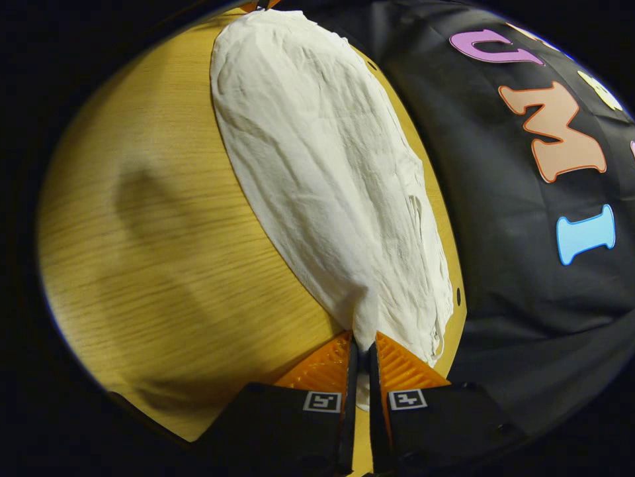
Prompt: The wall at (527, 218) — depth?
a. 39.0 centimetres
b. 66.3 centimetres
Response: a

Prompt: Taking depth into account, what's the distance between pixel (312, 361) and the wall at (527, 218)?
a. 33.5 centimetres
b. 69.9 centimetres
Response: b

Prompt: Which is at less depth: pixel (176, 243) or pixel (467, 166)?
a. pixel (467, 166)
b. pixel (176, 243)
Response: b

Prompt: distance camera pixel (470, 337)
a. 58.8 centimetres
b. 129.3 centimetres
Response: a

